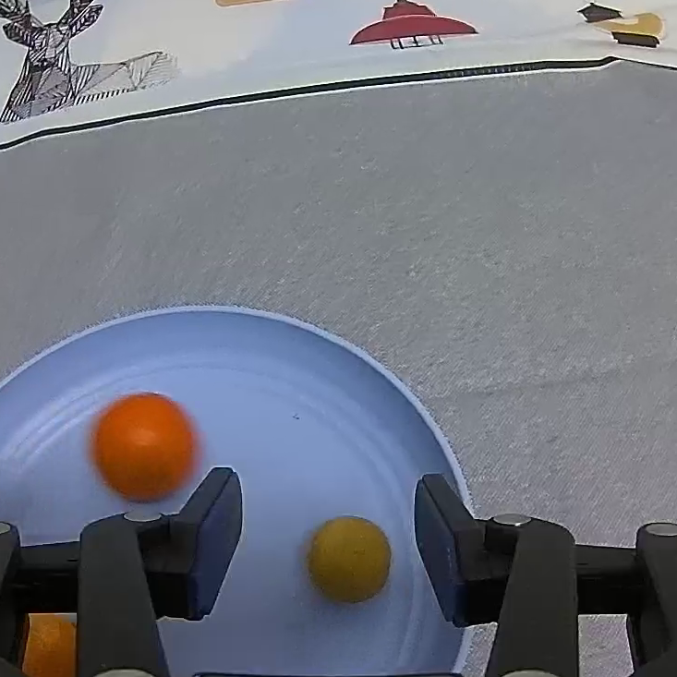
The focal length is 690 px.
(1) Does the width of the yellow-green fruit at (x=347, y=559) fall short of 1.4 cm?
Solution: no
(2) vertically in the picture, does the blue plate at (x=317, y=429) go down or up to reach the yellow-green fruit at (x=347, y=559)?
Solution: down
